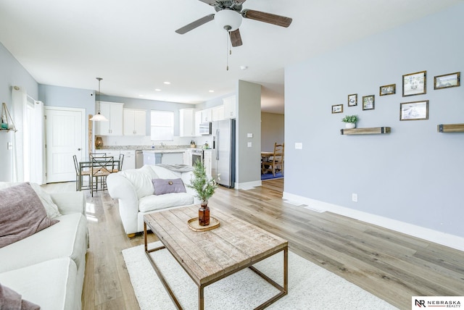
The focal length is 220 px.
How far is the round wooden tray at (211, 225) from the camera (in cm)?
191.3
